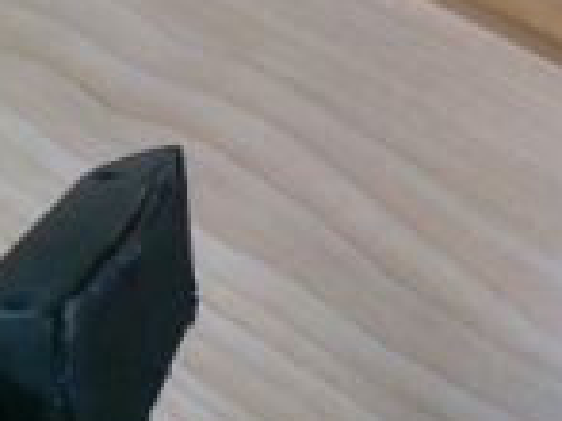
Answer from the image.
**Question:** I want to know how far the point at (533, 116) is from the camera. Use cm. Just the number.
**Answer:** 20.4

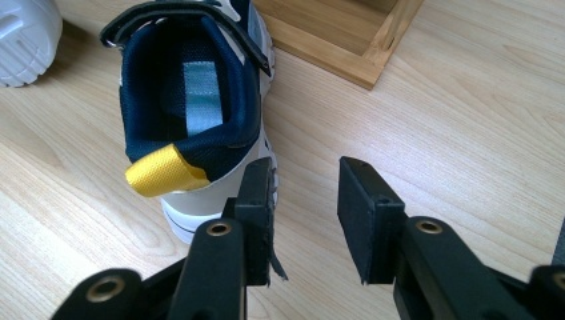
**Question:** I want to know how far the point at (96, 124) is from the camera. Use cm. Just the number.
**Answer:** 23.8

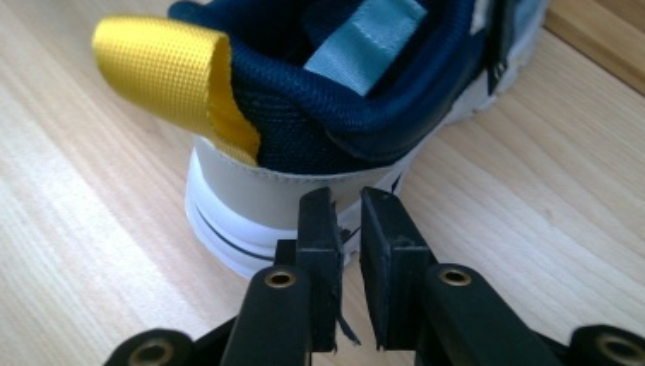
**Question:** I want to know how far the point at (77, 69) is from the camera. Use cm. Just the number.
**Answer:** 18.7

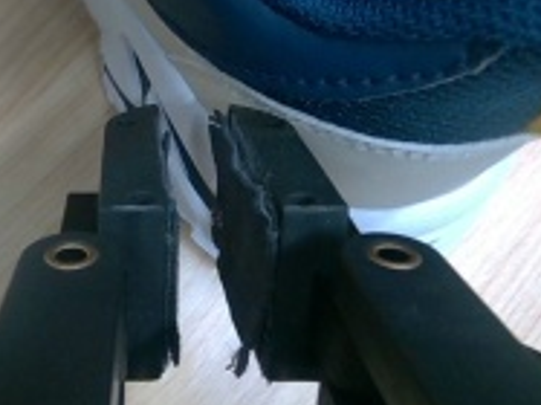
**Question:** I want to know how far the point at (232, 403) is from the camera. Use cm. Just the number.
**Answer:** 15.1

